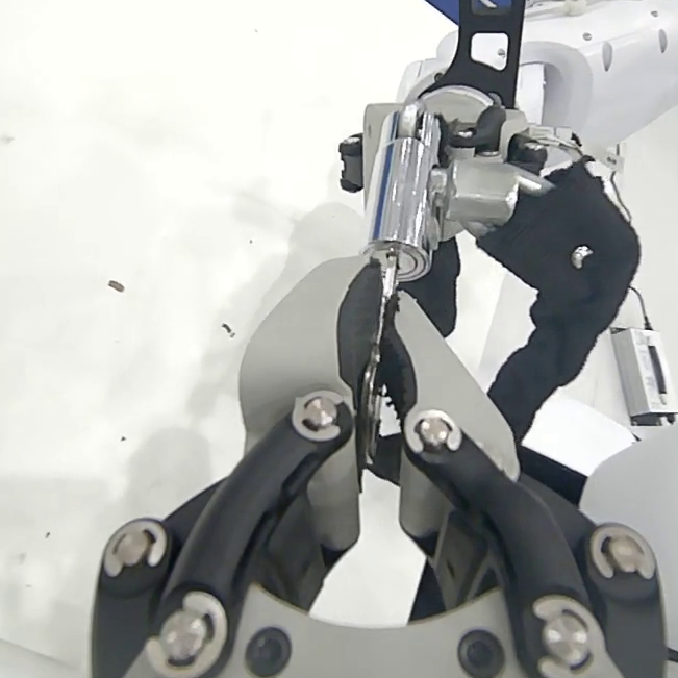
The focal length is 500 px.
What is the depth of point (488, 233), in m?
0.148
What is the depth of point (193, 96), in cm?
42.9
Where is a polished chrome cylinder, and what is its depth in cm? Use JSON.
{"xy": [401, 202], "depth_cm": 13.2}
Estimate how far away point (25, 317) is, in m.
0.312
